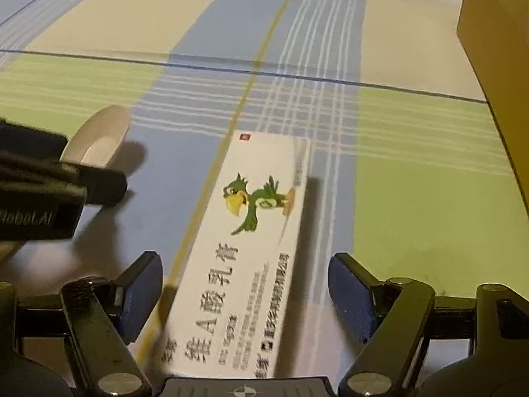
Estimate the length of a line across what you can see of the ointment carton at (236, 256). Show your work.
Physical size ≈ 3.9 cm
Opposite edges: (191, 249), (294, 266)
Apparent size = √((294 - 191)² + (266 - 249)²) = 104 px
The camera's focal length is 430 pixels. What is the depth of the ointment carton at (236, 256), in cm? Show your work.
Distance = focal length · physical size / apparent size = 430 · 3.9 / 104 = 16.1 cm
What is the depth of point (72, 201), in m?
0.14
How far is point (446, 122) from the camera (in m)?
0.26
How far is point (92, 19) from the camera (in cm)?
38.3
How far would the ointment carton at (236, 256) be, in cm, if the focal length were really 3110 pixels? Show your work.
Distance = focal length · physical size / apparent size = 3110 · 3.9 / 104 = 116.6 cm
